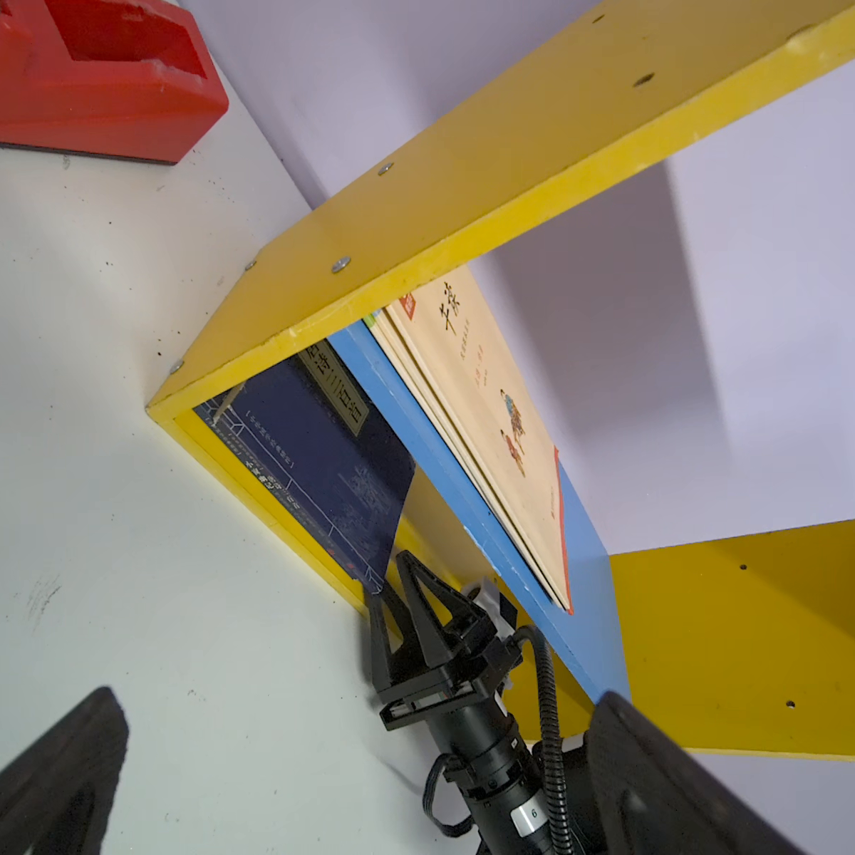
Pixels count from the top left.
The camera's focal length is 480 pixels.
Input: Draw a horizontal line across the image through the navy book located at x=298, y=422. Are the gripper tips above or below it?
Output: The gripper tips appear below the navy book located at x=298, y=422 in the image.
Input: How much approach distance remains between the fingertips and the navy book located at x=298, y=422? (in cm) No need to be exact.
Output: About 25 centimetres along the axis.
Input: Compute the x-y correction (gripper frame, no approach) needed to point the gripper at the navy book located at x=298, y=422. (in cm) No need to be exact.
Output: Aligning the claw with the navy book located at x=298, y=422 in the tool frame takes 4 centimetres to the left and 6 centimetres down.
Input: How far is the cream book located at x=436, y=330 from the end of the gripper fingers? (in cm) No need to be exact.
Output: I'd put it at 21 centimetres.
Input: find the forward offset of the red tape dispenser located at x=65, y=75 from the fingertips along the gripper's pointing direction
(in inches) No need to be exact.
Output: 9 inches forward.
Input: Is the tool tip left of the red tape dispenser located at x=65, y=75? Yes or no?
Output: no
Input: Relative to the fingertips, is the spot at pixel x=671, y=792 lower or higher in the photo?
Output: In the photo, the spot at pixel x=671, y=792 appears lower than the fingertips.
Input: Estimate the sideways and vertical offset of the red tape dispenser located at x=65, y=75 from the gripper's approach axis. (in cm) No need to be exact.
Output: Go 14 centimetres to the left and 13 centimetres up.
